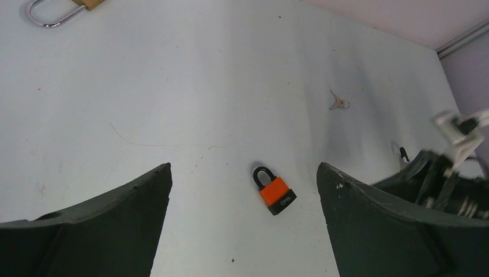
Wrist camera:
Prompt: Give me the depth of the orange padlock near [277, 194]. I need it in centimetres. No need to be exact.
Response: 37 centimetres.

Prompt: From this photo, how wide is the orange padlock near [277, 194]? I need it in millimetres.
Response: 40 millimetres.

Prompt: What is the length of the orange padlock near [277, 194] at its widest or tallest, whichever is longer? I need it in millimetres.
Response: 71 millimetres.

